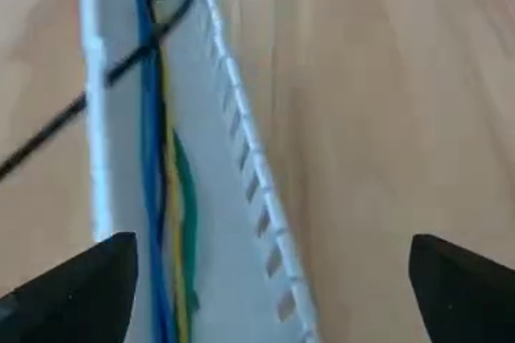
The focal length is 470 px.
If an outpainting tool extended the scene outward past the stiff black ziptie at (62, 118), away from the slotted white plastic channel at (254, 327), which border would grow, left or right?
left
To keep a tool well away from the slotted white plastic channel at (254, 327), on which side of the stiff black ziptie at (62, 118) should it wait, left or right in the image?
left
